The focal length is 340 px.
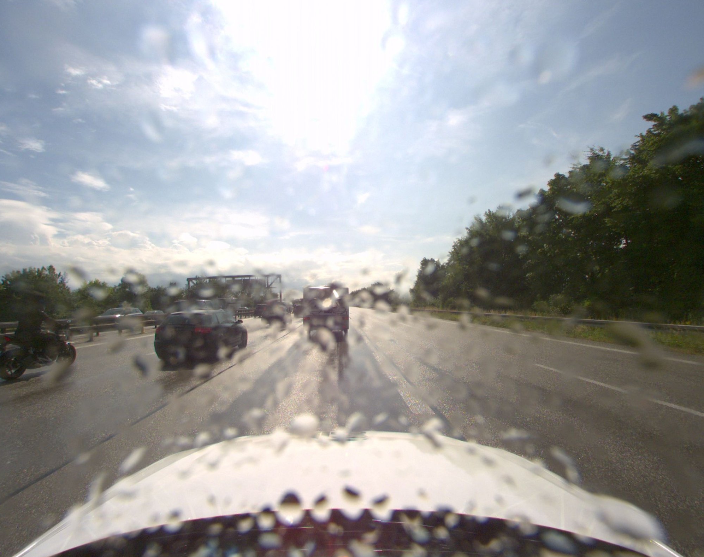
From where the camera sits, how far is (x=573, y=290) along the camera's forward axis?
70.9 feet

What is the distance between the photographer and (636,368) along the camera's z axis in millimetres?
7800

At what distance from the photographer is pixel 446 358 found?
9.32m

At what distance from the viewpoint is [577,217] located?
1964 centimetres

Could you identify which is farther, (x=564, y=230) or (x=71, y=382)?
(x=564, y=230)

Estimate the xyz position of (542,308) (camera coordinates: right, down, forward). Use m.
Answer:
(12.59, 2.03, 23.52)

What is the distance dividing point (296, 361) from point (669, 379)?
774 centimetres

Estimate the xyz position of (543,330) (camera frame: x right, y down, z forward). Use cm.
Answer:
(931, 258, 1730)

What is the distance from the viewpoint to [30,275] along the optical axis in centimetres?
3878

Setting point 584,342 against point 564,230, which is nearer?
point 584,342

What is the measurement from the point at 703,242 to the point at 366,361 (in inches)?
575

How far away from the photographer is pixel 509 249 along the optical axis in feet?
102

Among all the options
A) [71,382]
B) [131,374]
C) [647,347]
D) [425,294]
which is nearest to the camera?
[71,382]

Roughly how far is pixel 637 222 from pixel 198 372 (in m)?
19.1

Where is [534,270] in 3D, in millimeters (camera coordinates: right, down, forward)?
(13241, -469, 25975)

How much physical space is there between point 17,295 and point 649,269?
2166 inches

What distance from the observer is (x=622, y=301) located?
57.8 feet

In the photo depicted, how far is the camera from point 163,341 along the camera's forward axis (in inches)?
334

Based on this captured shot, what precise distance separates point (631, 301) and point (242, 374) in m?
17.4

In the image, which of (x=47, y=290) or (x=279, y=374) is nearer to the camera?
(x=279, y=374)

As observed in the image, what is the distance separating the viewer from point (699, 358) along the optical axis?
9.22 metres

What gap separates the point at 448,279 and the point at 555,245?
2490cm

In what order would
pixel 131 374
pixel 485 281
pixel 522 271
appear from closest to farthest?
1. pixel 131 374
2. pixel 522 271
3. pixel 485 281
